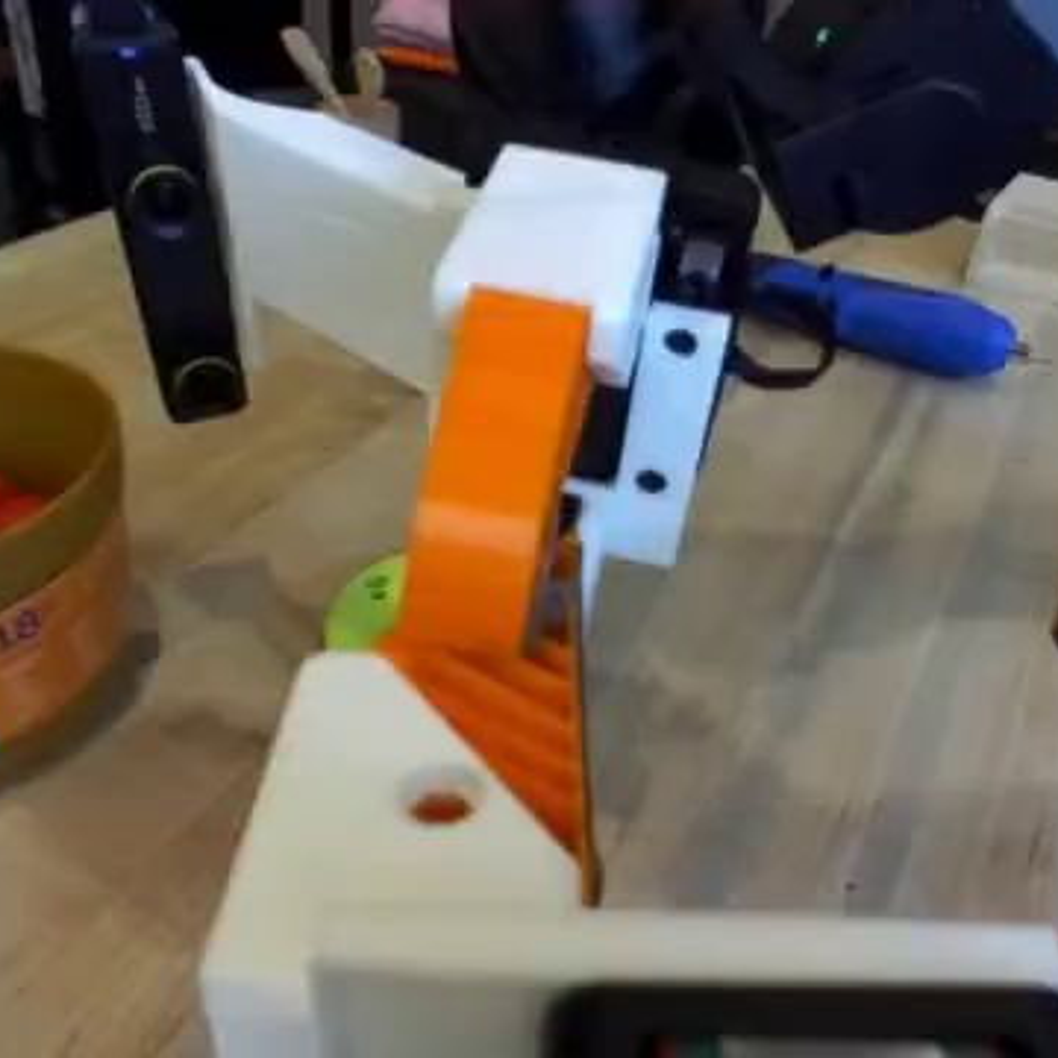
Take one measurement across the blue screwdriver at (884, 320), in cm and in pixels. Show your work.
True span ≈ 4.4 cm
Edge pixels: (877, 356), (892, 284)
Apparent span = sqrt((892 - 877)^2 + (356 - 284)^2) = 74 px
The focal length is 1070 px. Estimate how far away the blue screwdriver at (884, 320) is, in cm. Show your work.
Distance = focal length * true span / apparent span = 1070 * 4.4 / 74 = 63.6 cm
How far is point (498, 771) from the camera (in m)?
0.111
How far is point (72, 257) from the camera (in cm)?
67.4
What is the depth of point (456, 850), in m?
0.098
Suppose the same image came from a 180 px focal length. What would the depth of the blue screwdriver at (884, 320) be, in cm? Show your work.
Distance = focal length * true span / apparent span = 180 * 4.4 / 74 = 10.7 cm
